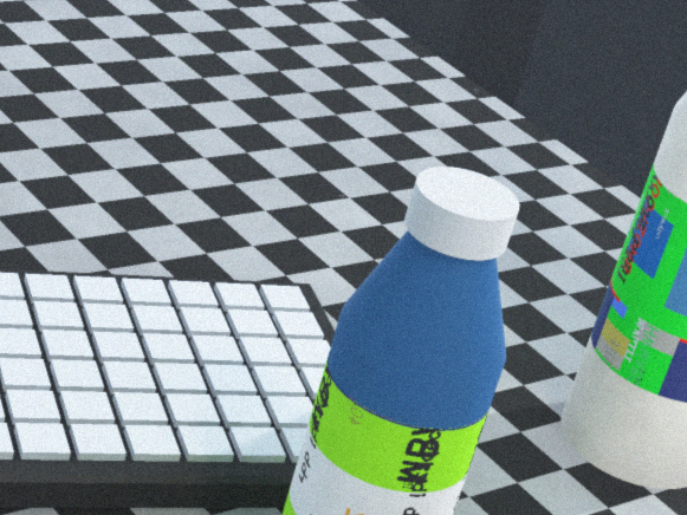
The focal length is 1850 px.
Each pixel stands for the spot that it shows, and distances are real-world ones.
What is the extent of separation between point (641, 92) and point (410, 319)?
54.61 inches

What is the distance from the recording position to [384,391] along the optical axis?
1.729ft

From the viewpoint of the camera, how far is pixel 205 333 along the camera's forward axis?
0.69 meters

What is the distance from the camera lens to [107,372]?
0.66m

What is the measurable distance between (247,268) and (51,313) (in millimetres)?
121

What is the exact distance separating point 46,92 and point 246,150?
3.91 inches

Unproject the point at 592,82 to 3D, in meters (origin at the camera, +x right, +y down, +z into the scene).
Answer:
(0.257, -0.181, 1.915)

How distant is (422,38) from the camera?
2967mm

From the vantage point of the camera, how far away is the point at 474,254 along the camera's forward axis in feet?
1.69

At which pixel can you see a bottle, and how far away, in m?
(409, 373), 0.523 m

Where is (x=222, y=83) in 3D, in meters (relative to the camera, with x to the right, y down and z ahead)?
(-0.061, -0.088, 0.934)

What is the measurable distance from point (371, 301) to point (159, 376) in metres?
0.15

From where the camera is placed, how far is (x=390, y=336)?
1.718ft

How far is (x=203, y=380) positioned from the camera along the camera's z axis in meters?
0.67

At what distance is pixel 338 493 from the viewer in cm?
54.7
